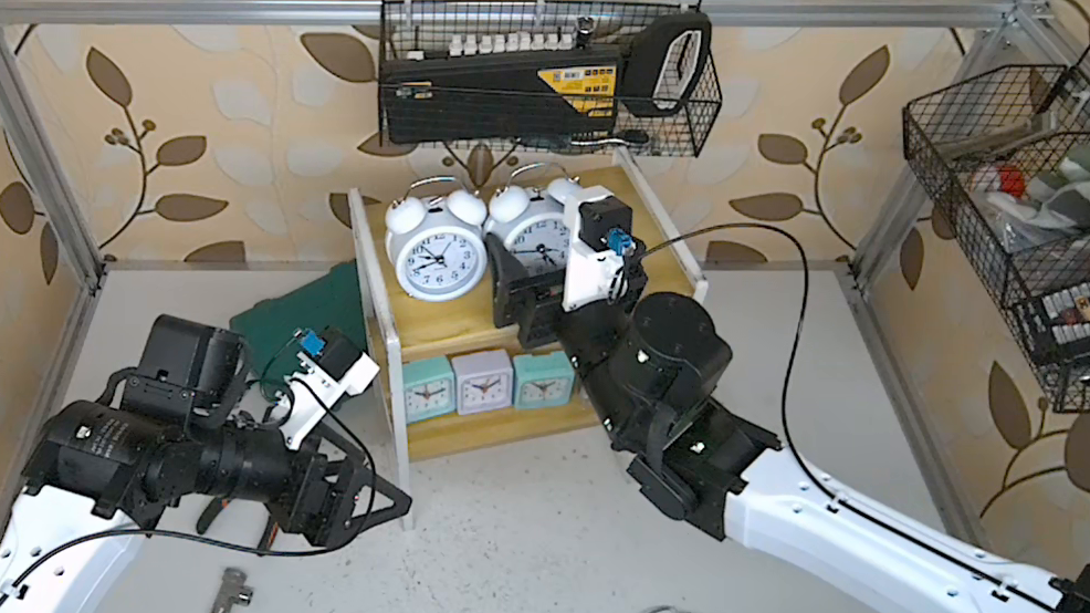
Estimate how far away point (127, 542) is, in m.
0.470
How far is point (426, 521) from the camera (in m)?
0.968
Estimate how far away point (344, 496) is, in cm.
58.7
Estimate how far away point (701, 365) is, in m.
0.524
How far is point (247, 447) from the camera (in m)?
0.582
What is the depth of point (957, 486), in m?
1.055
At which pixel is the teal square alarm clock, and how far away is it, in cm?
(427, 383), 83.7 cm
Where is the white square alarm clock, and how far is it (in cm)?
(482, 381), 84.7 cm
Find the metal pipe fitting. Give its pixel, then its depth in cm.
(234, 589), 89.8 cm
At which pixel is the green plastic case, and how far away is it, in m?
(264, 332), 1.110 m
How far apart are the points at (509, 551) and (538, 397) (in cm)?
20.1
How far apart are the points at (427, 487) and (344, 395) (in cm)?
41.3
